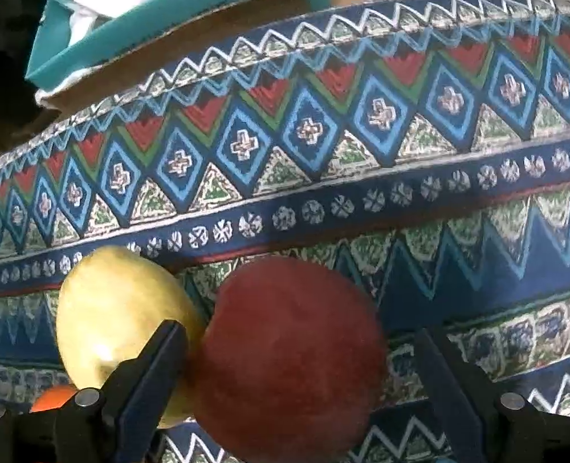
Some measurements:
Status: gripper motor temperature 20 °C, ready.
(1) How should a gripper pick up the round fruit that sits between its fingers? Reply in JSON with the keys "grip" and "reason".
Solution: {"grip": "close gently around its widest part, then lift slowly", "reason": "fruit can bruise if squeezed hard, and a round shape can slip"}
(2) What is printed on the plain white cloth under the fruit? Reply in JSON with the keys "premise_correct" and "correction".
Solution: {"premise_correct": false, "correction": "The cloth is not plain white; it is mostly dark blue with bands of diamonds, zigzags and small motifs."}
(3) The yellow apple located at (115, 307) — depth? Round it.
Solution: approximately 11 cm
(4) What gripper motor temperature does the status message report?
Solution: The gripper motor temperature is 20 °C.
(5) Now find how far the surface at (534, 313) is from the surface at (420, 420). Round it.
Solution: approximately 7 cm
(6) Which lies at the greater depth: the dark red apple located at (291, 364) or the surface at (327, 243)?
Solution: the surface at (327, 243)
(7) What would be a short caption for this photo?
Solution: Gripper reaching for fruit on patterned cloth
